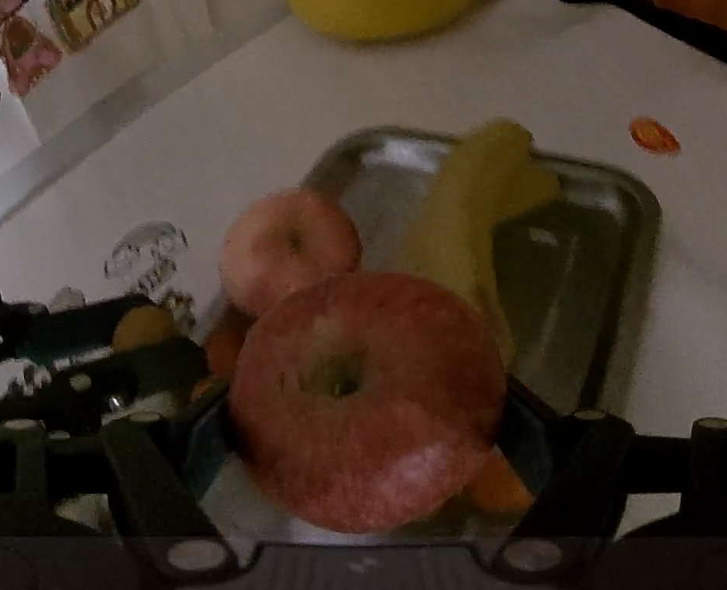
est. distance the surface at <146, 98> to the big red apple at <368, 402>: 0.44 metres
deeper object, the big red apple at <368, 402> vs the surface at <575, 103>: the surface at <575, 103>
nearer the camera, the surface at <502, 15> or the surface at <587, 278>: the surface at <587, 278>
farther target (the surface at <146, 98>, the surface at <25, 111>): the surface at <146, 98>
